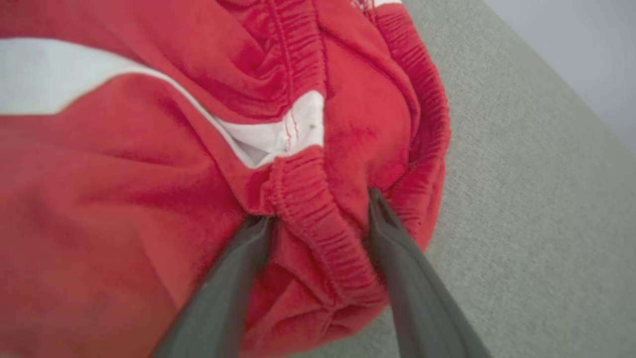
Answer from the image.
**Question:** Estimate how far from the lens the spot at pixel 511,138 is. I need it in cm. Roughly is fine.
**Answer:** roughly 14 cm

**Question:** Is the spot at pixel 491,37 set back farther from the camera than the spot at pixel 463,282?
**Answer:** yes

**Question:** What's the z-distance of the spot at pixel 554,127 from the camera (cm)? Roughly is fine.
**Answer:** roughly 15 cm

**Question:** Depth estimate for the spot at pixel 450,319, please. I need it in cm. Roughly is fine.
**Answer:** roughly 6 cm

